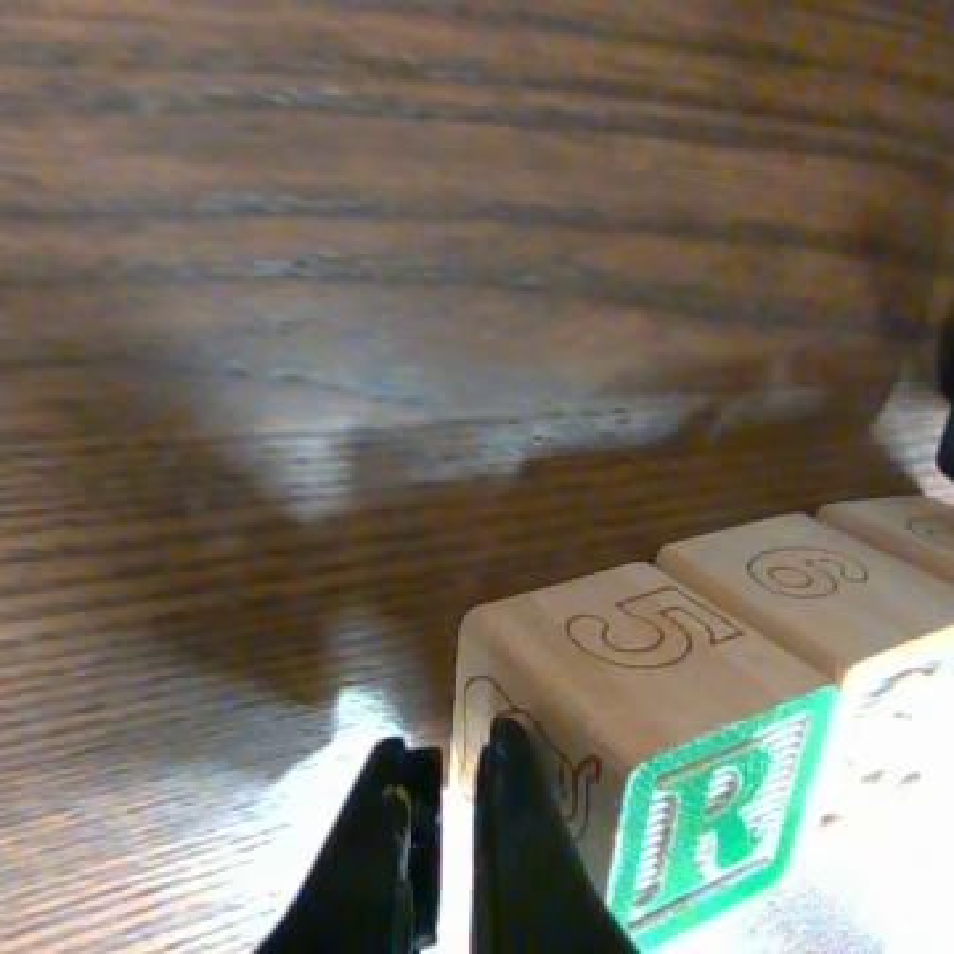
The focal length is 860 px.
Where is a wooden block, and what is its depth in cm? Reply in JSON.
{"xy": [674, 714], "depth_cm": 8.5}
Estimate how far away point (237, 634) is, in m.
0.090
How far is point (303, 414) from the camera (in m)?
0.085
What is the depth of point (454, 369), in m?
0.091
